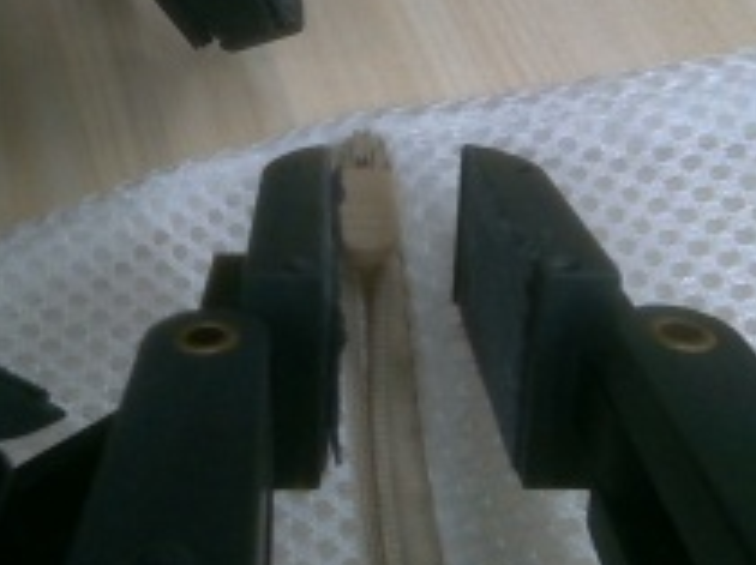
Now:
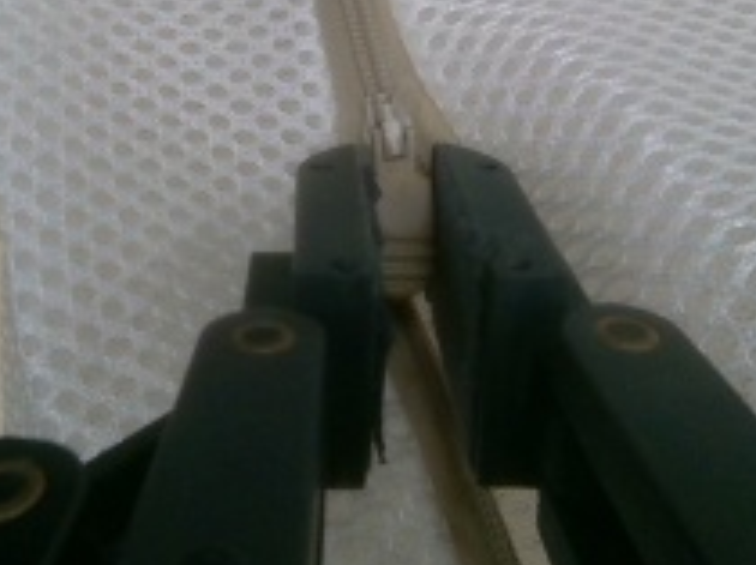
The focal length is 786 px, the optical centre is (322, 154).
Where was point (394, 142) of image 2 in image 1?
moved
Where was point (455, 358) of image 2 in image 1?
on the gripper
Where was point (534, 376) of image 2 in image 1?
on the gripper
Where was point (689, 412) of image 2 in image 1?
on the gripper
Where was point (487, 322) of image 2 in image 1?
on the gripper
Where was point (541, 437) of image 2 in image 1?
on the gripper
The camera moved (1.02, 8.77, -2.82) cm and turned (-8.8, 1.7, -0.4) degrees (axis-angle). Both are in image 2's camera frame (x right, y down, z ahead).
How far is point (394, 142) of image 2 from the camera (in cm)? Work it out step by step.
Same point in image 1: it moved, so can't triangulate
Depth by eye ~ 9.6 cm
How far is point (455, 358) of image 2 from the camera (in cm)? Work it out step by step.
Same point in image 1: it moves with the camera, so can't triangulate
Depth by eye ~ 7.9 cm
